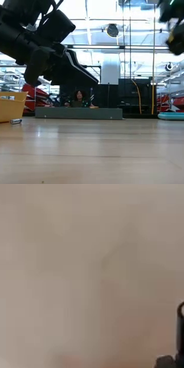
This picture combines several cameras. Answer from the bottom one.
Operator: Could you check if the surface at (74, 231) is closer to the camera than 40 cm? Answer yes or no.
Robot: yes
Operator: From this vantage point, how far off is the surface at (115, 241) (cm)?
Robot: About 21.4 cm.
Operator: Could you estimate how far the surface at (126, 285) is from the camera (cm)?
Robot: Close to 21.8 cm.
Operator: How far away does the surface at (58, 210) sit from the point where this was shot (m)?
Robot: The surface at (58, 210) sits about 0.222 m away.
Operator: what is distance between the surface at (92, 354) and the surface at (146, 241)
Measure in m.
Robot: Roughly 0.079 m.
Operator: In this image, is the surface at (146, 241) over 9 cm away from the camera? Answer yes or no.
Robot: yes
